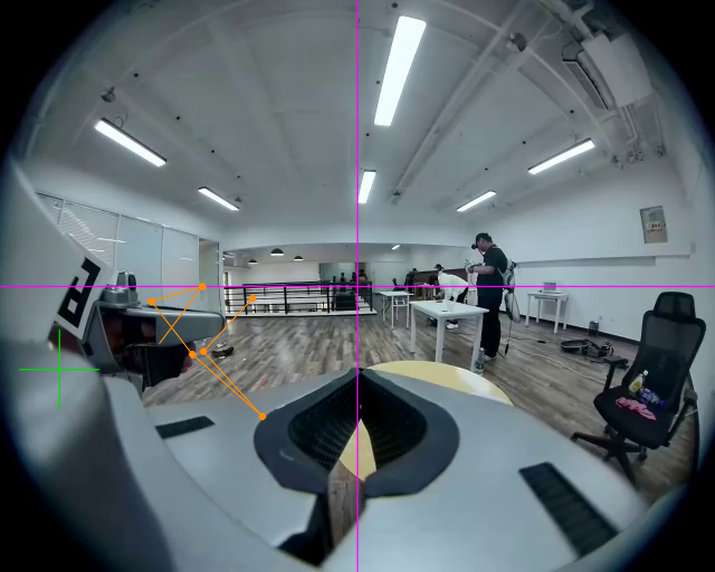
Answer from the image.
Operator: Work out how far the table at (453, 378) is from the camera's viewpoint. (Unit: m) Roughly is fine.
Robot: Roughly 0.6 m.
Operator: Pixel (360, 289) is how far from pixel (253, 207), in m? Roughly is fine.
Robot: Approximately 4.1 m.
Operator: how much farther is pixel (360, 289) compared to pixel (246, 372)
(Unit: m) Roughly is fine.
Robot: Something like 3.7 m.
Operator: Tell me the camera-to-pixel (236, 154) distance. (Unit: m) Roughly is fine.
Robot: Around 2.3 m.
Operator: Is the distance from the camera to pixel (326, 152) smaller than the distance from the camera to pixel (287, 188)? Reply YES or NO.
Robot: YES.
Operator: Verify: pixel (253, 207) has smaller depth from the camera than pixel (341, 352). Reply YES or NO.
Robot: NO.
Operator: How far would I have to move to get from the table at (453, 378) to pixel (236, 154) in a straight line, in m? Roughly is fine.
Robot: About 4.5 m.
